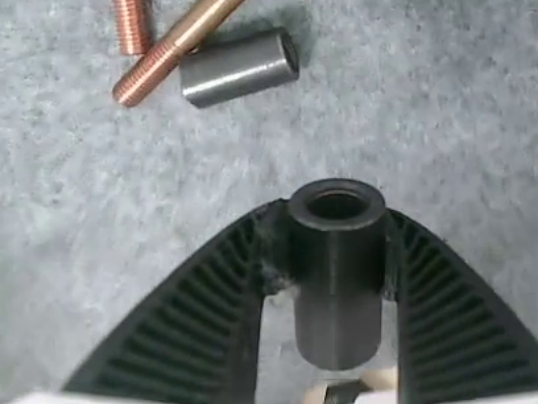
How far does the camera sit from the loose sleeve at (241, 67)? The loose sleeve at (241, 67) sits about 180 mm away.
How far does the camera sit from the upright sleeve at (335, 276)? The upright sleeve at (335, 276) sits about 115 mm away.
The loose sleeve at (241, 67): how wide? Around 17 mm, I'd say.
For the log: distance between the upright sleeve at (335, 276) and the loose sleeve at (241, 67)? Roughly 85 mm in a straight line.
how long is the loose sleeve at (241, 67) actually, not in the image Roughly 37 mm at its longest.
